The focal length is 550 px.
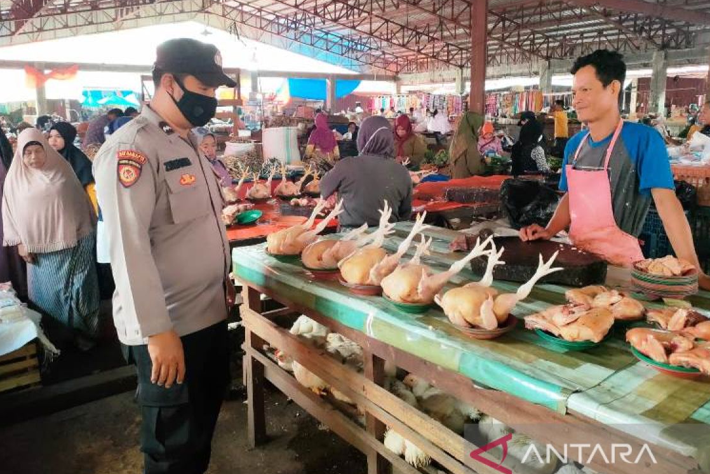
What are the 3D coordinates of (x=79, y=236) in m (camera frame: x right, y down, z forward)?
(-2.03, -0.01, 4.04)

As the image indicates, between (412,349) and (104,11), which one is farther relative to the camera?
(104,11)

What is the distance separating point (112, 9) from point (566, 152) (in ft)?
57.9

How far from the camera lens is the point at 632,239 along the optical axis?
2233 mm

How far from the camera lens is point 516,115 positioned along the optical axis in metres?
12.9

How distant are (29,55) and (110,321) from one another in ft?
53.6

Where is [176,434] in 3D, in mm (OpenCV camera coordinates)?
(-605, 667, 1865)

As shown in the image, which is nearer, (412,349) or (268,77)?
(412,349)

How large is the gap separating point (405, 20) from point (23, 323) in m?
18.2

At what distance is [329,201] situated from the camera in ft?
13.0

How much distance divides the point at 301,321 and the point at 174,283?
1.01m

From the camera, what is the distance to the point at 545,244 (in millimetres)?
2101

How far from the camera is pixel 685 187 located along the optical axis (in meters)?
4.15

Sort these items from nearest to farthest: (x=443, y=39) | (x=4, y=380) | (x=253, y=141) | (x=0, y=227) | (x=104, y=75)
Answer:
(x=4, y=380)
(x=0, y=227)
(x=253, y=141)
(x=104, y=75)
(x=443, y=39)

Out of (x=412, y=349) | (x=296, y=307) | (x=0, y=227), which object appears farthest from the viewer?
(x=0, y=227)

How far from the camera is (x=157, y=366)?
5.49 ft

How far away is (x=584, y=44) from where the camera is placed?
1986 cm

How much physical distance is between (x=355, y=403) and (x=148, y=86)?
8.07 metres

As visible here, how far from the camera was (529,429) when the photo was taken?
4.45 feet

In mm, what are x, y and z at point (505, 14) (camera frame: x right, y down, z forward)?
(4736, -7004, 17491)

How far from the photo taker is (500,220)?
4.04m

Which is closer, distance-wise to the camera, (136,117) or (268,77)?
(136,117)

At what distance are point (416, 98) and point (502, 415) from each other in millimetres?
17116
